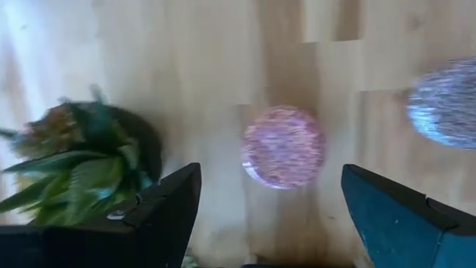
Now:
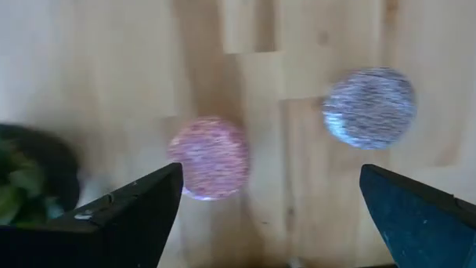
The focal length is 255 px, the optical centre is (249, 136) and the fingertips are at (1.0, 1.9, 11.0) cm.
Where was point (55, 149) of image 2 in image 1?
[144, 128]
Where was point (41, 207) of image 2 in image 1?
[137, 178]
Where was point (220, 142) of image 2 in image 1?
[296, 132]
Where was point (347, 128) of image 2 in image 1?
[438, 125]
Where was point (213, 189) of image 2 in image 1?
[286, 178]
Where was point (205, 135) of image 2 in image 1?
[282, 123]
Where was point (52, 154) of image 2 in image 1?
[143, 133]
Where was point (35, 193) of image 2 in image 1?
[134, 165]
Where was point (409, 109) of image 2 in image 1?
out of view
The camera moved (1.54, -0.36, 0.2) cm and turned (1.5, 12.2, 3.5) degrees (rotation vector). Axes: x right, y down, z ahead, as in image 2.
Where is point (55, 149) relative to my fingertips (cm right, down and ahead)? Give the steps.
Match in image 1: (144, 128)
Lens distortion: small, but there's too little parallax to triangulate reliably
Depth by eye ≈ 19.5 cm
Right of the camera ≈ -15.1 cm
Down from the camera ≈ 1.0 cm
Offset = (right, down, depth) − fingertips = (-15.1, 1.0, 19.5) − (1.0, 1.9, 11.0) = (-16.1, -0.9, 8.5) cm
If I closed now, would that point be between the fingertips? no
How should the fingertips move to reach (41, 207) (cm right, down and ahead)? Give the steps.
Match in image 1: (137, 178)
Lens distortion: small, but there's too little parallax to triangulate reliably
Depth by eye ≈ 14.6 cm
Right of the camera ≈ -12.1 cm
Down from the camera ≈ 4.1 cm
Offset = (right, down, depth) − fingertips = (-12.1, 4.1, 14.6) − (1.0, 1.9, 11.0) = (-13.1, 2.2, 3.6) cm
If I closed now, would that point be between the fingertips? no
